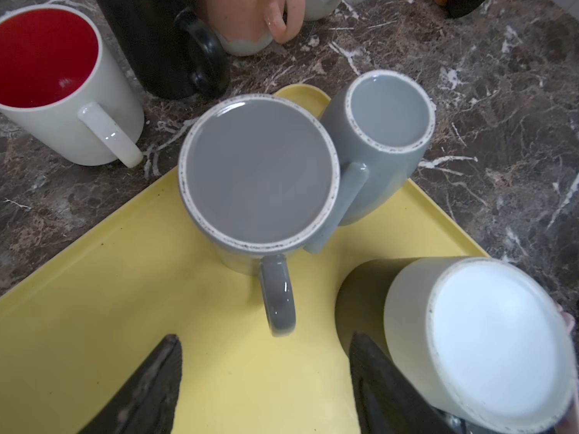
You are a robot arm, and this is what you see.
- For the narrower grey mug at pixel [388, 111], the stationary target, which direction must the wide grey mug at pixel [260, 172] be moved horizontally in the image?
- right
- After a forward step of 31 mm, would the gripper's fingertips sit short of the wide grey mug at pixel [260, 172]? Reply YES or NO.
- YES
